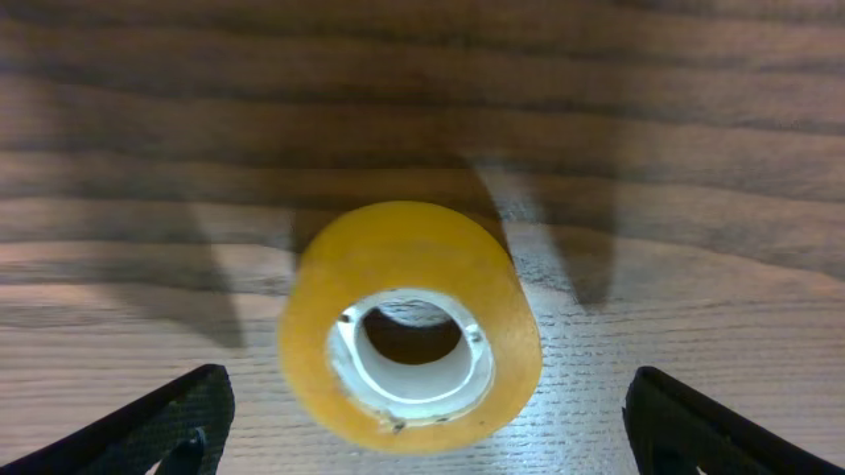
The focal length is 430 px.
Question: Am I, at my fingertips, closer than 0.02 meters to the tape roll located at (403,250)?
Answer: no

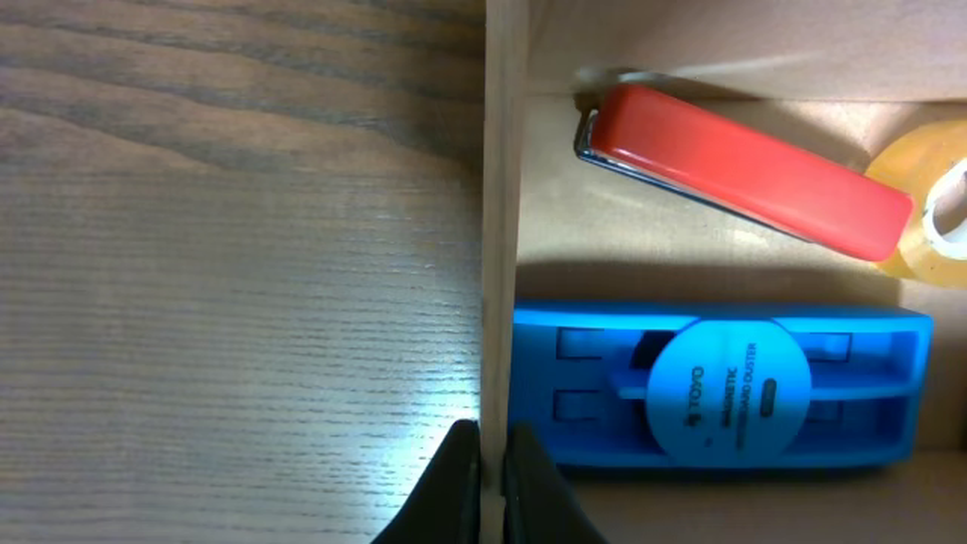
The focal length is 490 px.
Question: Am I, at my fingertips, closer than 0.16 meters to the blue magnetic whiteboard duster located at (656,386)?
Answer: yes

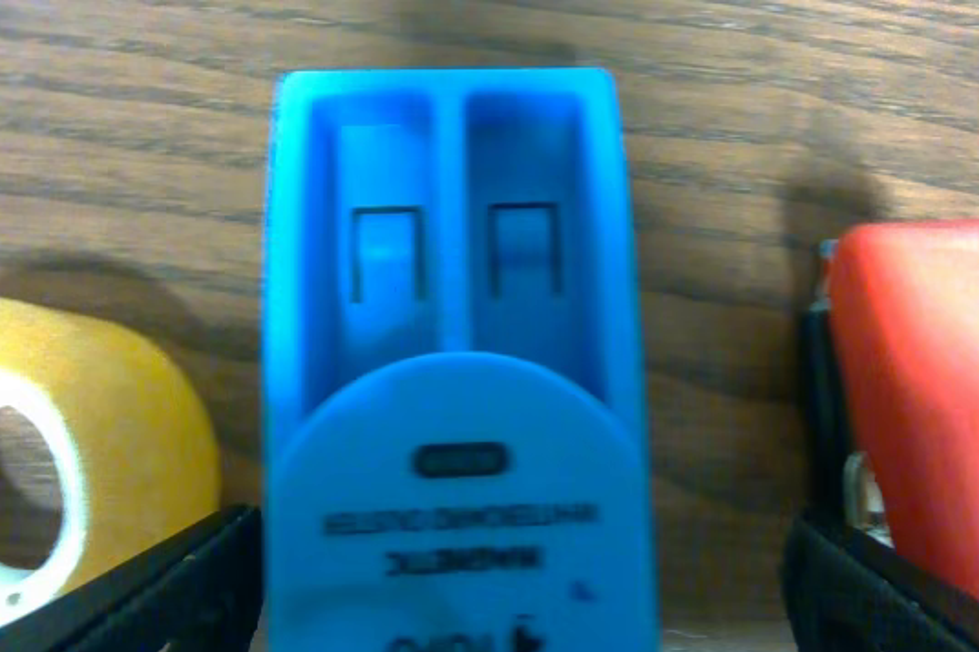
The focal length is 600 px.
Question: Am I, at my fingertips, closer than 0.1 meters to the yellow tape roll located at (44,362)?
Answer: yes

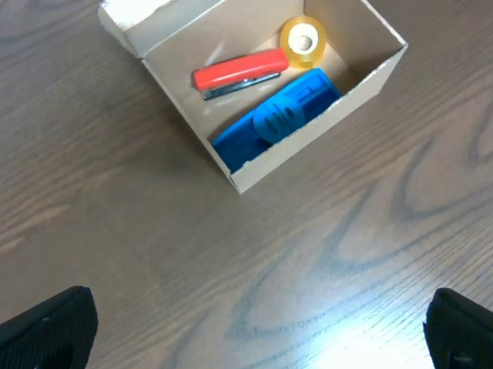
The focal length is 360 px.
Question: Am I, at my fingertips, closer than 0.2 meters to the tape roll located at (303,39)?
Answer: no

